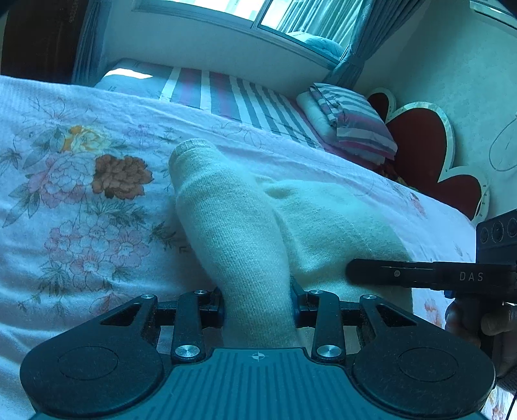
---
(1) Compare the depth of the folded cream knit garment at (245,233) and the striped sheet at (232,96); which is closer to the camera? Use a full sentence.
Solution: Of the folded cream knit garment at (245,233) and the striped sheet at (232,96), the shallower in depth is the folded cream knit garment.
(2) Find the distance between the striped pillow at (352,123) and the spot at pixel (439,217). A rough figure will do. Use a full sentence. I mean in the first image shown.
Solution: The real-world distance between the striped pillow at (352,123) and the spot at pixel (439,217) is approximately 891 millimetres.
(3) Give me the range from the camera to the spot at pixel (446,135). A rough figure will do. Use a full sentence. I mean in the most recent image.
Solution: Looking through the camera, the spot at pixel (446,135) is about 1128 millimetres away.
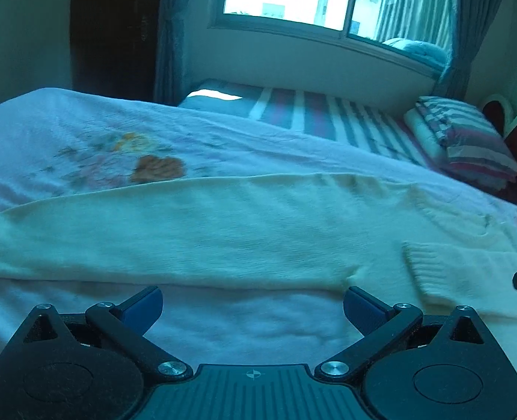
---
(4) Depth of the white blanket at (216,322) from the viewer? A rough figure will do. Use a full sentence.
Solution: Along the camera's viewing axis, the white blanket at (216,322) is 170 millimetres out.
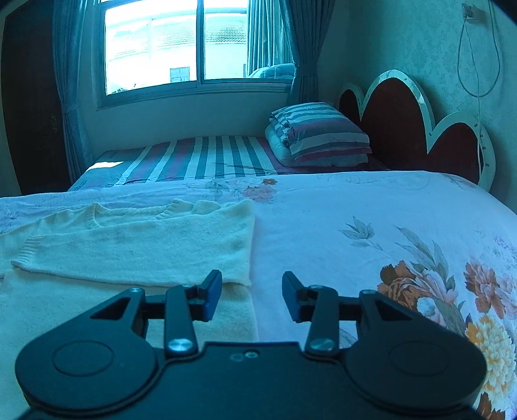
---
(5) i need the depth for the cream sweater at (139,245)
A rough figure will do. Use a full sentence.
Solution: In camera coordinates, the cream sweater at (139,245) has a depth of 296 millimetres.
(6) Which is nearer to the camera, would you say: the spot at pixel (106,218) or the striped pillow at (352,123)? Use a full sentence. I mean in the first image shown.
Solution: The spot at pixel (106,218) and the striped pillow at (352,123) differ in depth, and the closer of them is the spot at pixel (106,218).
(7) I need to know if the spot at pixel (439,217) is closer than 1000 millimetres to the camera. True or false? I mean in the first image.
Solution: True.
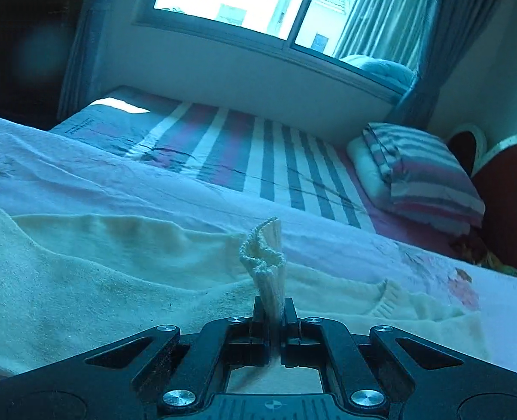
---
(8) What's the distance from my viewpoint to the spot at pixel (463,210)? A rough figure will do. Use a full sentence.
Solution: The distance from the camera to the spot at pixel (463,210) is 1162 millimetres.
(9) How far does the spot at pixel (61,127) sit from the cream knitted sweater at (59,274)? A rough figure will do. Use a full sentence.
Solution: The estimated distance from the spot at pixel (61,127) to the cream knitted sweater at (59,274) is 1024 millimetres.
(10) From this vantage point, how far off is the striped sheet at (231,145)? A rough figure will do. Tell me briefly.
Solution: The striped sheet at (231,145) sits 1285 millimetres from the camera.
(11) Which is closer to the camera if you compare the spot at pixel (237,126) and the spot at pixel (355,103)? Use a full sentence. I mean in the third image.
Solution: Weighing the spot at pixel (237,126) against the spot at pixel (355,103) for camera distance, the nearer is the spot at pixel (355,103).
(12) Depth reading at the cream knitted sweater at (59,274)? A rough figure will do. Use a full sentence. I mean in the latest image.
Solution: The distance between the lens and the cream knitted sweater at (59,274) is 191 millimetres.
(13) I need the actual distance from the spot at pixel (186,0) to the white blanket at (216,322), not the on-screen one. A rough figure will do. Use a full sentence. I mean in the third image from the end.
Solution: In the real scene, the spot at pixel (186,0) and the white blanket at (216,322) are separated by 1840 millimetres, point to point.
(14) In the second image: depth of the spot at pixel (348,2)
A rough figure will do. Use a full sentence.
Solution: The range from the camera to the spot at pixel (348,2) is 1345 millimetres.
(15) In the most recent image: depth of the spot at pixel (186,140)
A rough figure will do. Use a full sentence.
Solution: Measured from the camera, the spot at pixel (186,140) is 1199 millimetres away.
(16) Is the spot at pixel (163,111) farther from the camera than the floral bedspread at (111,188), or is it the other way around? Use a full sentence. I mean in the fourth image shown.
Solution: Depth comparison of the spot at pixel (163,111) and the floral bedspread at (111,188): the farther is the spot at pixel (163,111).
